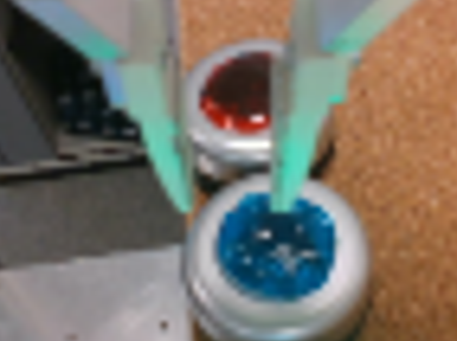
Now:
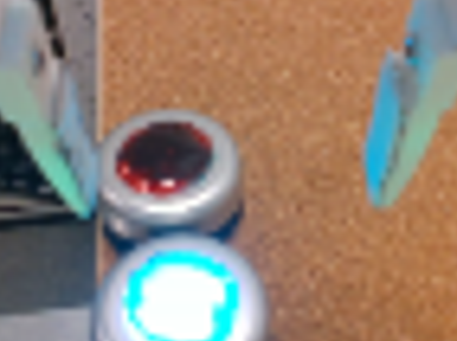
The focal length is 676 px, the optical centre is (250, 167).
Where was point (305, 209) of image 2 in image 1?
[404, 142]
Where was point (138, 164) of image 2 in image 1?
[223, 99]
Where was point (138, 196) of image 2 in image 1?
[225, 134]
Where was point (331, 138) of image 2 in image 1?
[430, 63]
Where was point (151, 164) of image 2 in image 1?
[237, 99]
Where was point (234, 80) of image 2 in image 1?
hidden
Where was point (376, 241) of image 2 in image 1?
out of view
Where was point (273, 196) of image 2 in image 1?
[368, 129]
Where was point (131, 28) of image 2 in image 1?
out of view
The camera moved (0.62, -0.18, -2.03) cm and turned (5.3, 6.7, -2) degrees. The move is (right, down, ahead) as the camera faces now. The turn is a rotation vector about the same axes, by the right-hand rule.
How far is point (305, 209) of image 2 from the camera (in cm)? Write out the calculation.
In image 1: (404, 142)
Lens distortion: small
Without the rotation = (404, 142) rotated by (-5.3, -6.7, 2) degrees = (322, 208)
Parallax in x = 322 - 305 = 17 px
Pixels from centre = 322 - 250 = 72 px
Depth = (focal length * move right - pixels from centre * move ahead) / parallax = (676 * 0.62 - 72 * (-2.03)) / 17 = (419.12 - (-146.16)) / 17 = 565.28 / 17 = 33.3 cm
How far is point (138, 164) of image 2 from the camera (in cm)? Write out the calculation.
In image 1: (223, 99)
Lens distortion: small
Without the rotation = (223, 99) rotated by (-5.3, -6.7, 2) degrees = (145, 159)
Parallax in x = 145 - 138 = 7 px, too small to triangulate
Estimated depth ~ 29.2 cm
